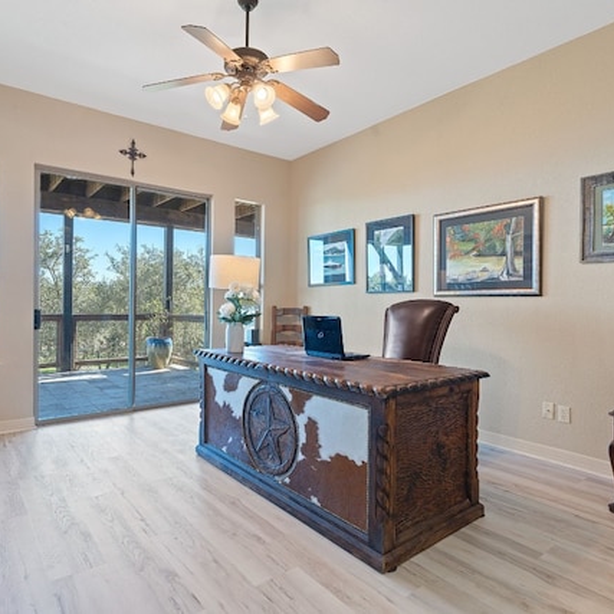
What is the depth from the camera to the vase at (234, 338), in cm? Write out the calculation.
Opposite edges: (234, 322), (234, 354)
Actual size across the view: about 21.7 cm
Apparent size = 354 - 322 = 32 px
Focal length: about 420 px
Distance = focal length * actual size / apparent size = 420 * 21.7 / 32 = 284.8 cm
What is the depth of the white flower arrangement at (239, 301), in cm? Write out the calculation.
Opposite edges: (217, 312), (260, 312)
Actual size across the view: about 29.2 cm
Apparent size = 260 - 217 = 43 px
Distance = focal length * actual size / apparent size = 420 * 29.2 / 43 = 285.2 cm
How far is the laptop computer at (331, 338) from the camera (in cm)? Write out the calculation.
Opposite edges: (305, 353), (369, 355)
Actual size across the view: about 37.8 cm
Apparent size = sqrt((369 - 305)^2 + (355 - 353)^2) = 64 px
Distance = focal length * actual size / apparent size = 420 * 37.8 / 64 = 248.1 cm
